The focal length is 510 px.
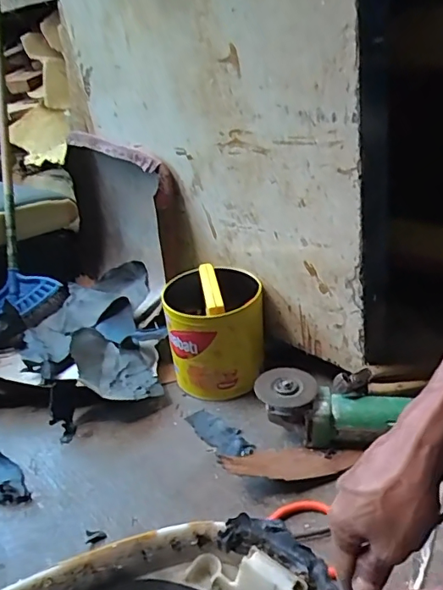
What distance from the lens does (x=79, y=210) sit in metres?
1.142

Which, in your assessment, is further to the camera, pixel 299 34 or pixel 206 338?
pixel 206 338

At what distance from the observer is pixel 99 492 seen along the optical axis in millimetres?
647

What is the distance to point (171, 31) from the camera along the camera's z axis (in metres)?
0.705

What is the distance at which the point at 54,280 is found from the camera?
3.181 feet

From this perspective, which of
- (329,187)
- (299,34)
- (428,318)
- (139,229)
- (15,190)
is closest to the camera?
(299,34)

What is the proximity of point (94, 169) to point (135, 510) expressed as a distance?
640 millimetres

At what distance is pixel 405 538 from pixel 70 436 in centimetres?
52.6

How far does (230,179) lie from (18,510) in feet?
1.708

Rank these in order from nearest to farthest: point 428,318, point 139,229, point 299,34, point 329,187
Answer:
point 299,34 → point 329,187 → point 428,318 → point 139,229

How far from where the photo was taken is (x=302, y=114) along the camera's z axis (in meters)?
0.594

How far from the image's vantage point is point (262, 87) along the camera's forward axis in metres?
0.618

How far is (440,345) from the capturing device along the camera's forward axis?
2.668ft

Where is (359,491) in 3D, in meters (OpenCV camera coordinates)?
(0.097, 0.138, 0.356)

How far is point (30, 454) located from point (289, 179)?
516 mm

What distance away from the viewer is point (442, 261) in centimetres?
82.3

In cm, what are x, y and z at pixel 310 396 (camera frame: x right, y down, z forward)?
(11.3, 13.0, 64.8)

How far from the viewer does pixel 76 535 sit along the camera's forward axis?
591 millimetres

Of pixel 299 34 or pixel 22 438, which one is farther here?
pixel 22 438

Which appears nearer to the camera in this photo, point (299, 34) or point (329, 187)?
point (299, 34)

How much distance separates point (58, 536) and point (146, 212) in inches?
20.72

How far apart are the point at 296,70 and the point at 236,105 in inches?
4.19

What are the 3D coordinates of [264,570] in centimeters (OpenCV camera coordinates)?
(3.4, 21.4, 39.0)
